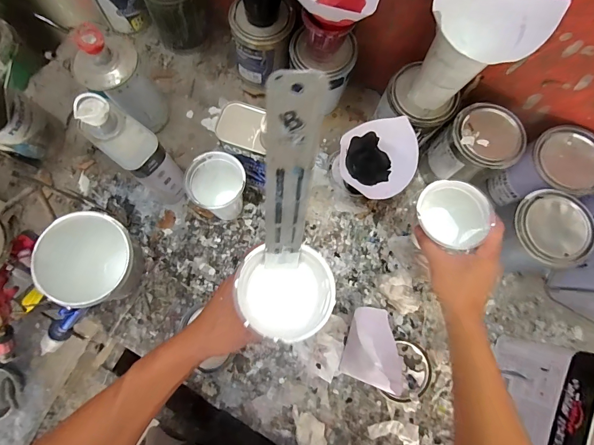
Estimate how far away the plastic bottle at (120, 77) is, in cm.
57.5
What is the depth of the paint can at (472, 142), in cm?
57.2
